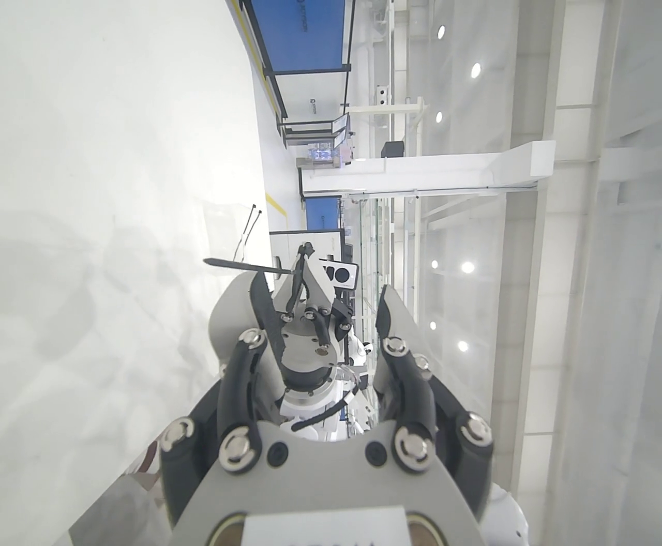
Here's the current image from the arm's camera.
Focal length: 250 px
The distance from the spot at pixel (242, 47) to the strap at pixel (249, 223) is 0.343 m.
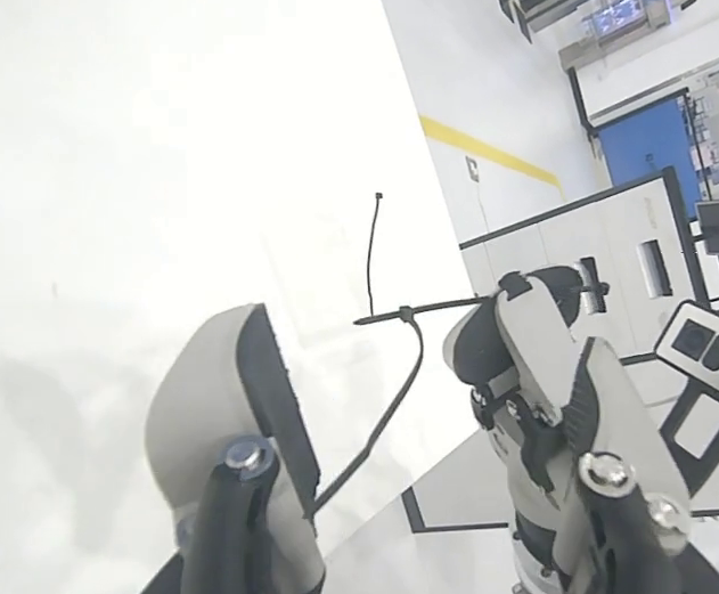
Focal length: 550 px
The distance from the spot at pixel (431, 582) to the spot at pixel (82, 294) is 1.221 m.
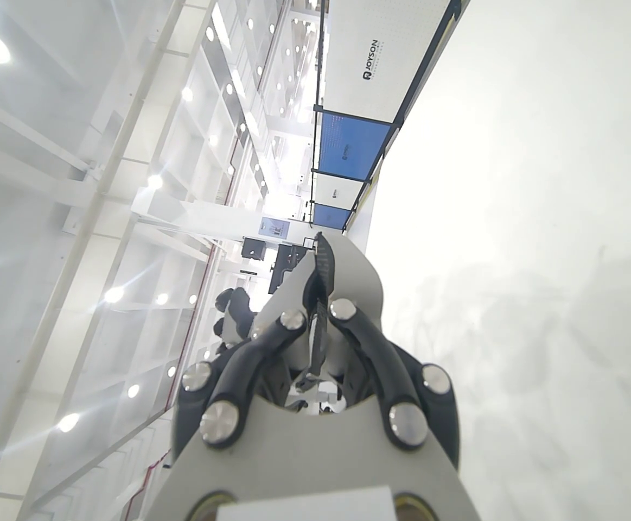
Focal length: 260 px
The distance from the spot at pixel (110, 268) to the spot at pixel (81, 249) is 0.646 m.
